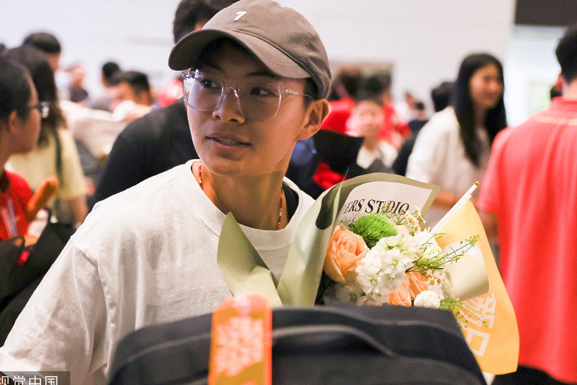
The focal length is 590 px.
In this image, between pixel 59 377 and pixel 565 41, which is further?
pixel 565 41

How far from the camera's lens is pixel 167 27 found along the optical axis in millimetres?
9542

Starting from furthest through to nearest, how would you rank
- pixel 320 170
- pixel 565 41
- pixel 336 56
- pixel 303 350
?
pixel 336 56 > pixel 565 41 > pixel 320 170 > pixel 303 350

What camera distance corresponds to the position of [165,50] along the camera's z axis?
9676 mm

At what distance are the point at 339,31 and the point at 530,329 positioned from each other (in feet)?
26.7

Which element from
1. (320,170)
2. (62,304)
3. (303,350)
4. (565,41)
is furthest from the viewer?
(565,41)

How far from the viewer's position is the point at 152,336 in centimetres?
72

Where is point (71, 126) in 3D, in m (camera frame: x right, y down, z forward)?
(-1.44, -0.44, 3.93)

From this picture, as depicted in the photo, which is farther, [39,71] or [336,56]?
[336,56]

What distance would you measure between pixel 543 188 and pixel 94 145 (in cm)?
285

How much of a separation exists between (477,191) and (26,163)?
7.34 ft

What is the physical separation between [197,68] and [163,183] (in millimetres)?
226

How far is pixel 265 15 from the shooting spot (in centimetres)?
106

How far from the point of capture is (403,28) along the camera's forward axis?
9.81 m

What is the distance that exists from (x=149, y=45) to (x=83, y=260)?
30.0 ft

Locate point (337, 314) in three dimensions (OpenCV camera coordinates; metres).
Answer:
(0.06, 0.15, 0.71)

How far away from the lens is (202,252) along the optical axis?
1.07m

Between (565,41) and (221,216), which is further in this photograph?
(565,41)

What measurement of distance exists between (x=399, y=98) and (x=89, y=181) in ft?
23.6

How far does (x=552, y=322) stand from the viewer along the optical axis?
86.0 inches

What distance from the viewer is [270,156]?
3.66 feet

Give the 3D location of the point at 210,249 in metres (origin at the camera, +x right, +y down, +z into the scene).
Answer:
(-0.14, 0.10, 1.07)

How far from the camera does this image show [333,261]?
0.95m
